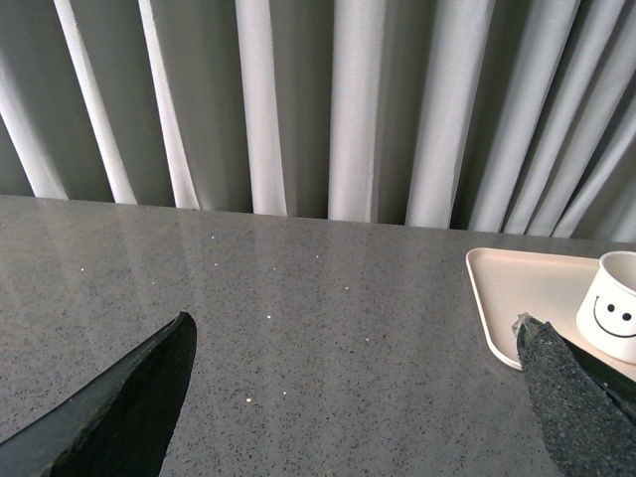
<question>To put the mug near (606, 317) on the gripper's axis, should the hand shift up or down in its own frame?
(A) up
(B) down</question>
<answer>B</answer>
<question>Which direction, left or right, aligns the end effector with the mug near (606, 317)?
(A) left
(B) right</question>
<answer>B</answer>
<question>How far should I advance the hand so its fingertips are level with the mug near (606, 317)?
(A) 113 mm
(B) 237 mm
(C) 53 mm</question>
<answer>B</answer>
